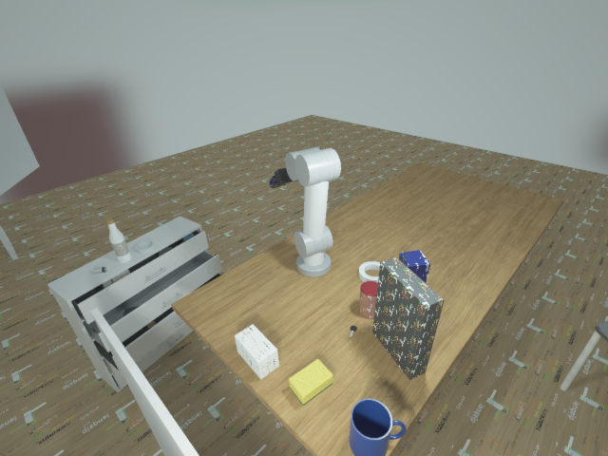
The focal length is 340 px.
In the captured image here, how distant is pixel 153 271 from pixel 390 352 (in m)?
1.250

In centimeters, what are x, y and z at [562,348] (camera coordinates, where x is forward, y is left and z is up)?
(195.2, -150.4, -69.8)

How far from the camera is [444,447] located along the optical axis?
1525 mm

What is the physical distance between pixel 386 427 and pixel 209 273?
4.476 feet

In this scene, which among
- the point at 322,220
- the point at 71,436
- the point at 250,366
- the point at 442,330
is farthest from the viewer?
the point at 71,436

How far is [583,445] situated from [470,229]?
3.557 ft

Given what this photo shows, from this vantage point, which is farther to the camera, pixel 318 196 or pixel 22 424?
pixel 22 424

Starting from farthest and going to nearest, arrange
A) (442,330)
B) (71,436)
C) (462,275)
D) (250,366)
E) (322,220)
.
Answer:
1. (71,436)
2. (462,275)
3. (322,220)
4. (442,330)
5. (250,366)

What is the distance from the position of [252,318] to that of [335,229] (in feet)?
2.140

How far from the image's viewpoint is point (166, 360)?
6.452 feet

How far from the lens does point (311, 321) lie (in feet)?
3.744

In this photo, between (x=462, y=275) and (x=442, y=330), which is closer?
(x=442, y=330)

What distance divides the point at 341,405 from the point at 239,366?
0.316 metres

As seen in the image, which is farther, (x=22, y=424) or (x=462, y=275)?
(x=22, y=424)

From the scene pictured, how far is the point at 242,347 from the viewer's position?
3.224 feet

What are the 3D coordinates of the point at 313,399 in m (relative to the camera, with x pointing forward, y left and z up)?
(0.908, -0.027, -0.463)

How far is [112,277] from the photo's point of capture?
1.657 meters

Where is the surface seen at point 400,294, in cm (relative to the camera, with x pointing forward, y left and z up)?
(88.5, -25.4, -17.4)

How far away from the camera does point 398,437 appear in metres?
0.789

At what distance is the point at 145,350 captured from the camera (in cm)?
166.4

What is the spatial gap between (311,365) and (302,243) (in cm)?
46.2

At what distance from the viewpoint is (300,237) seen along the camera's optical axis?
1.274m

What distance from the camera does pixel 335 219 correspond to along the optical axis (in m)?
1.706
